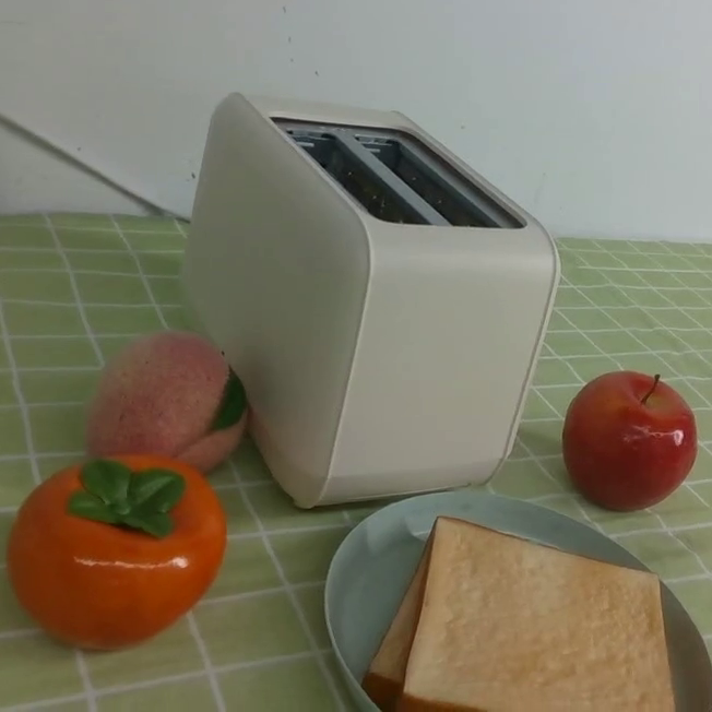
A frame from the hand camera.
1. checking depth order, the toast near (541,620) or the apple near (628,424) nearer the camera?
the toast
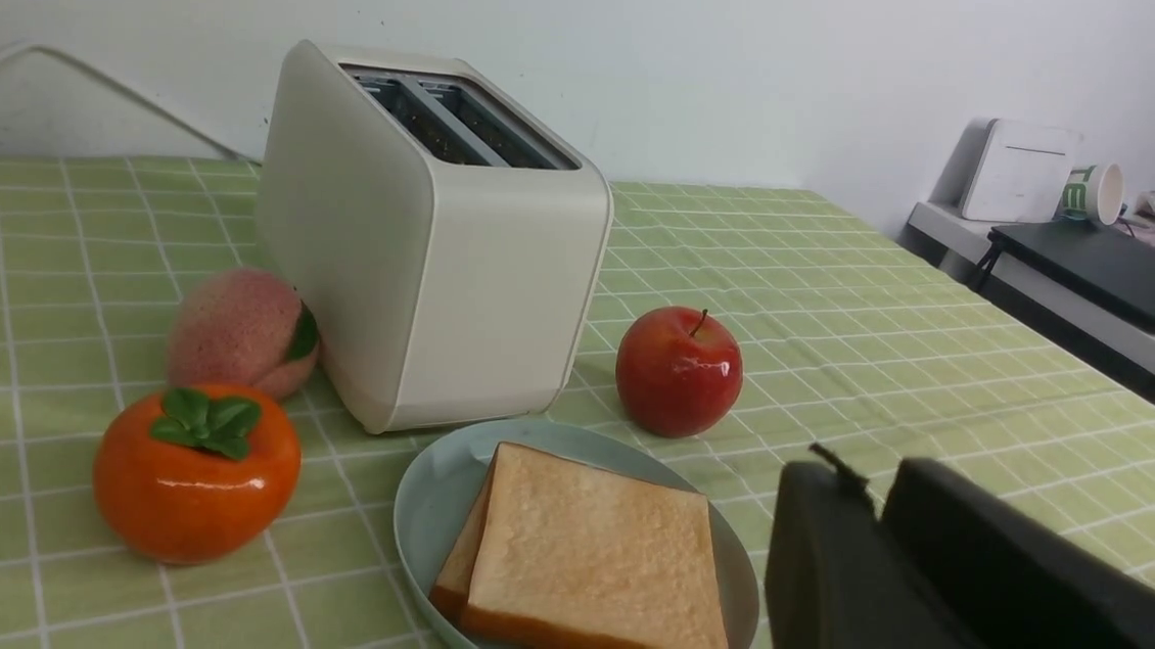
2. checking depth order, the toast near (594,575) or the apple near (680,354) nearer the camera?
the toast
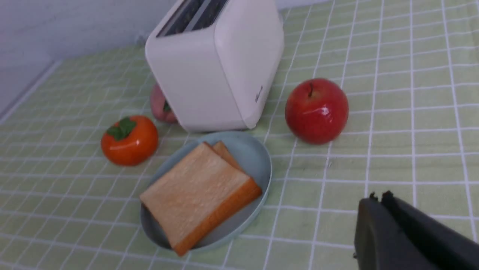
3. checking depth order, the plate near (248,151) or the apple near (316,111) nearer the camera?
the apple
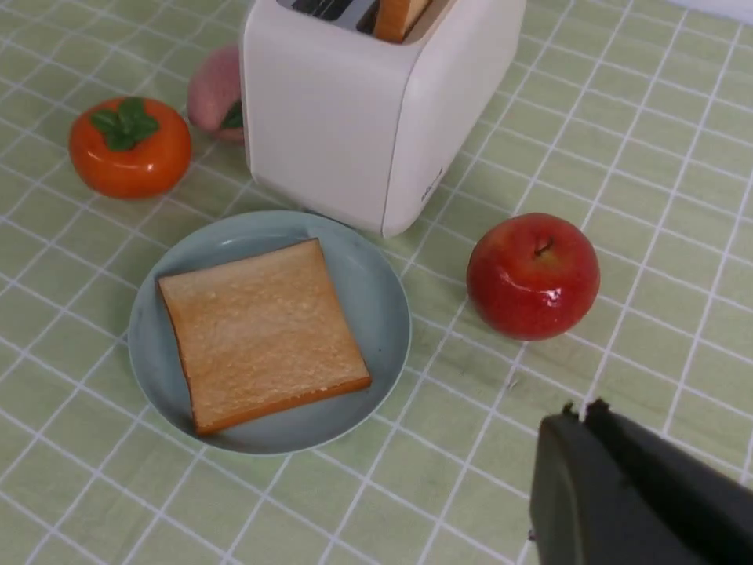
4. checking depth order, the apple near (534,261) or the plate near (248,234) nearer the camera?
the apple
